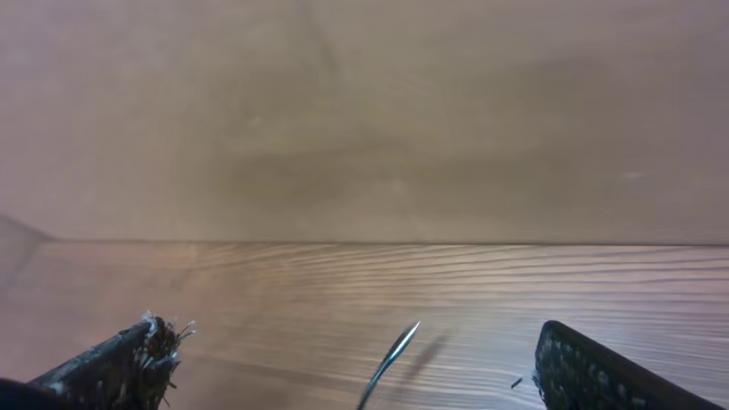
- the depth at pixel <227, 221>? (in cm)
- 51.4cm
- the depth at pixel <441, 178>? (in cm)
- 33.7cm
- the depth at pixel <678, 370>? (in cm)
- 29.4cm
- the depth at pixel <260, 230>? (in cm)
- 51.6cm
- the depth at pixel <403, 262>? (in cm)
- 44.3cm
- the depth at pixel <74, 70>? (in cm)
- 31.5cm
